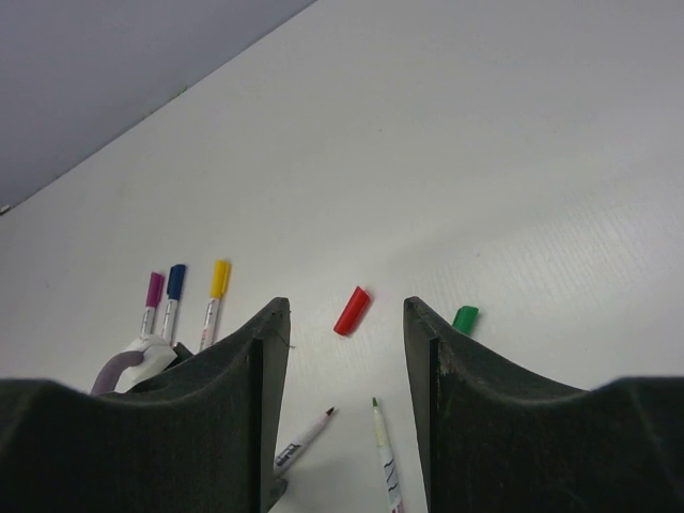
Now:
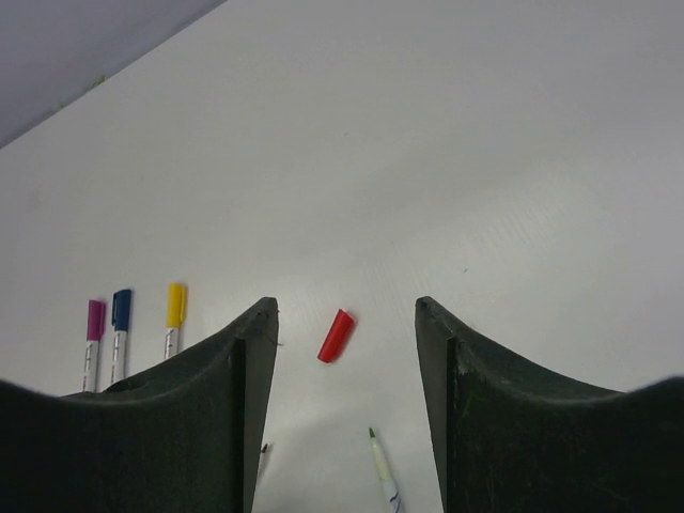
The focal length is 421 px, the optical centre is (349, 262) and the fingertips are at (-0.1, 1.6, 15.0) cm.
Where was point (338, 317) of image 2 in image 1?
[355, 294]
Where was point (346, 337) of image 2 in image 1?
[362, 312]
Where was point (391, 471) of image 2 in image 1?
[389, 439]
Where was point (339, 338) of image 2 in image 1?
[355, 313]
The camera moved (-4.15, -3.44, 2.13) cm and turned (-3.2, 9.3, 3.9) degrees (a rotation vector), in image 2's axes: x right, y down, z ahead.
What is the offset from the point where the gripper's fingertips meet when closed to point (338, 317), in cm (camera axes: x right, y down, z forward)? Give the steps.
Same point in image 1: (355, 294)
Lens distortion: small
With the camera's turn undone = (355, 294) rotated by (3.2, -9.3, -3.9) degrees = (288, 272)
Disparity in x = 288 - 338 = -50 px
Pixels from centre = 288 - 349 = -61 px
Depth = (focal length * move right - pixels from centre * move ahead) / disparity = (421 * (-4.15) - (-61) * 2.13) / (-50) = (-1747.15 - (-129.93)) / (-50) = -1617.22 / (-50) = 32.3 cm
Right of the camera = (x - centre x) * depth / focal length = (338 - 349) * 32.3 / 421 = -0.8 cm
Down from the camera = (y - centre y) * depth / focal length = (317 - 262) * 32.3 / 421 = 4.2 cm
From the fingertips = (right, down, depth) - fingertips = (-0.8, 4.2, 32.3) - (-0.1, 1.6, 15.0) = (-0.7, 2.6, 17.3) cm
Between the fingers? no
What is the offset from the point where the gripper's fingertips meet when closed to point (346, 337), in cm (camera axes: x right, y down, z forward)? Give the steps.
Same point in image 1: (362, 312)
Lens distortion: small
With the camera's turn undone = (362, 312) rotated by (3.2, -9.3, -3.9) degrees = (296, 290)
Disparity in x = 296 - 346 = -50 px
Pixels from centre = 296 - 349 = -53 px
Depth = (focal length * move right - pixels from centre * move ahead) / disparity = (421 * (-4.15) - (-53) * 2.13) / (-50) = (-1747.15 - (-112.89)) / (-50) = -1634.26 / (-50) = 32.7 cm
Right of the camera = (x - centre x) * depth / focal length = (346 - 349) * 32.7 / 421 = -0.2 cm
Down from the camera = (y - centre y) * depth / focal length = (337 - 262) * 32.7 / 421 = 5.8 cm
From the fingertips = (right, down, depth) - fingertips = (-0.2, 5.8, 32.7) - (-0.1, 1.6, 15.0) = (-0.1, 4.2, 17.7) cm
Between the fingers? no
